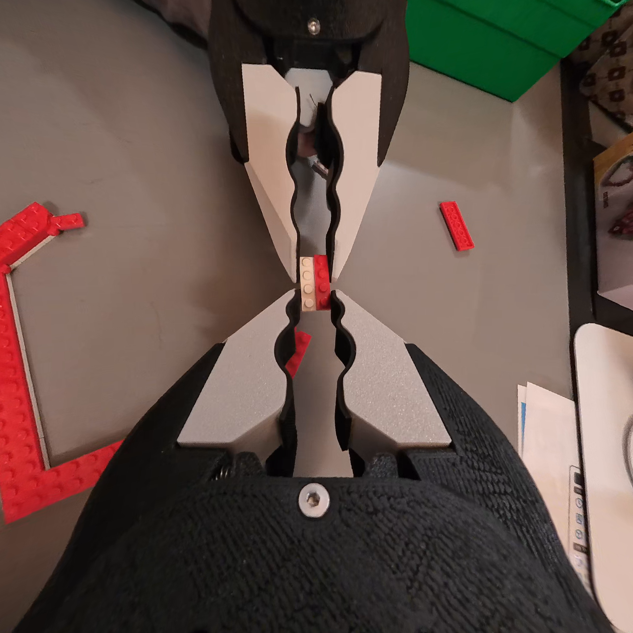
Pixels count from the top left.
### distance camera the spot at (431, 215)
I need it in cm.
About 24.2 cm

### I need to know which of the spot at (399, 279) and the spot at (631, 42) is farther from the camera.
The spot at (631, 42)

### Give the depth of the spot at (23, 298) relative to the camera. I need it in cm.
About 15.2 cm

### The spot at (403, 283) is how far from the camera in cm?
About 21.7 cm

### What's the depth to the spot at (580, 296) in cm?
About 26.1 cm

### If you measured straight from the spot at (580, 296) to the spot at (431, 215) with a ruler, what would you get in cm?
About 17.2 cm

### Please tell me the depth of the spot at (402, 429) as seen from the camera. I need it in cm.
About 6.7 cm

